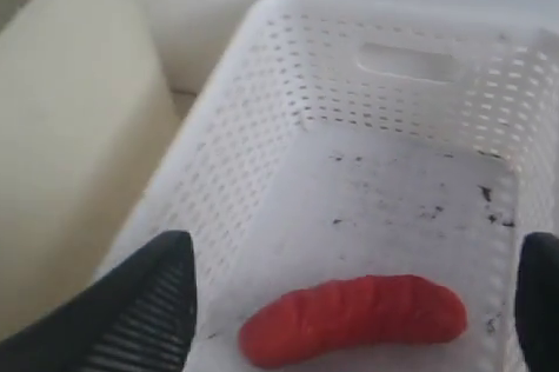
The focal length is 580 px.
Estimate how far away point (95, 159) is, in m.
0.245
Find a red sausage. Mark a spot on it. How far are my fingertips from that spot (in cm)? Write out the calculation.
Where the fingertips would meet: at (361, 275), depth ≈ 12.0 cm
Red sausage: at (401, 309), depth ≈ 23.7 cm
Forward = object depth − fingertip depth = 23.7 − 12.0 = 11.7 cm
Right of the fingertips ≈ 1.8 cm
Down from the fingertips ≈ 4.7 cm
Total distance = √(forward² + right² + down²) = √(11.7² + 1.8² + 4.7²) = 12.7 cm
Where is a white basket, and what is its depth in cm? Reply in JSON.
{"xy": [347, 144], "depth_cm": 32.2}
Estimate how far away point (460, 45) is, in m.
0.265
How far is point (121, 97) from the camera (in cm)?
25.5
